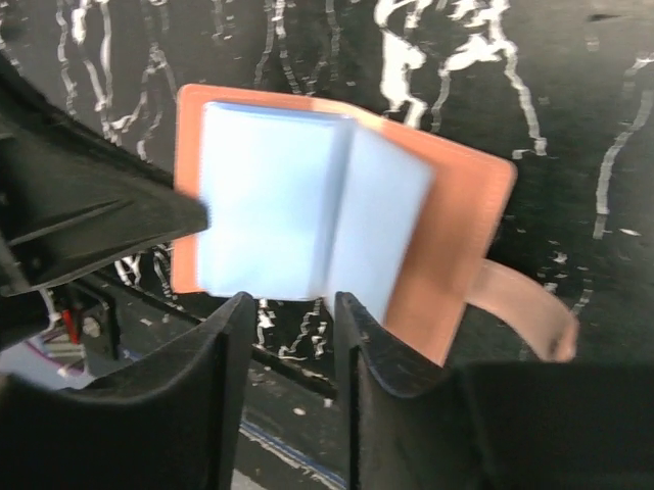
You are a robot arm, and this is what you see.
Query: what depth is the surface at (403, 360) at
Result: 8.5 centimeters.
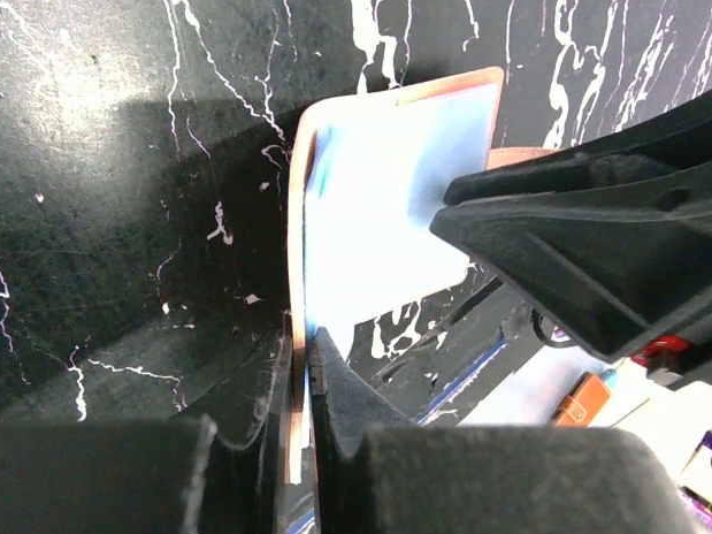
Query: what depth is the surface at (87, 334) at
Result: 13.7 centimeters.
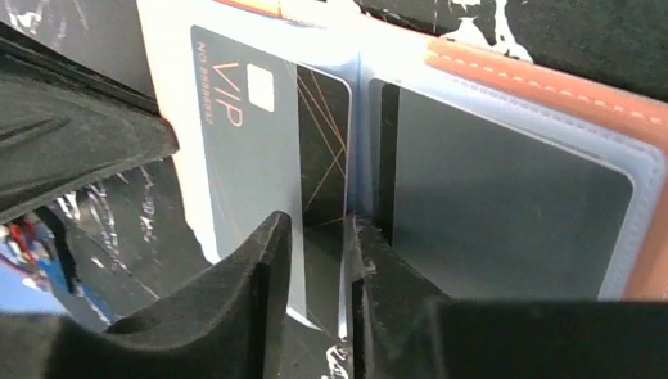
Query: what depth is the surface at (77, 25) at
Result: 22.2 centimeters.
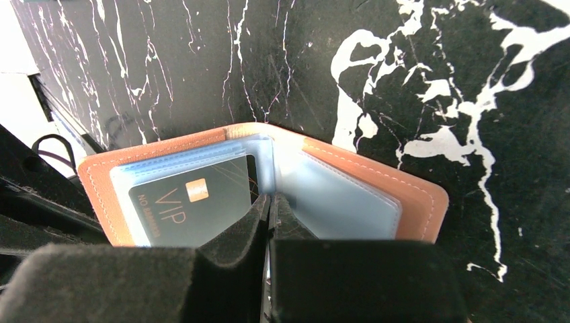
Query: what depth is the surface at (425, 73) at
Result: 8.3 centimeters.
